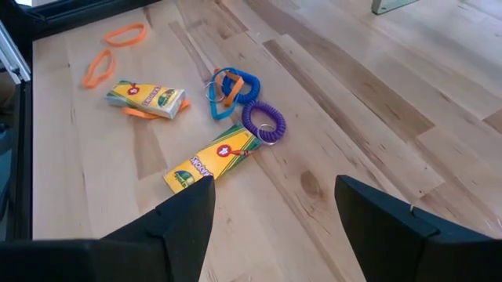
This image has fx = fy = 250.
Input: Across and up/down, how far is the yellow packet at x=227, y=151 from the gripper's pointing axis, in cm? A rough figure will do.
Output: 4 centimeters left, 4 centimeters down
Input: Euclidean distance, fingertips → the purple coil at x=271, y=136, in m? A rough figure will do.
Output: 0.16 meters
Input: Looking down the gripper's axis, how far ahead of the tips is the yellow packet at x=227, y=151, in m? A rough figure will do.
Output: 0.14 meters
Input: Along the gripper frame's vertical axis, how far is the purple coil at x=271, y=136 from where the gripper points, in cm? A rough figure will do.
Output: 4 centimeters down
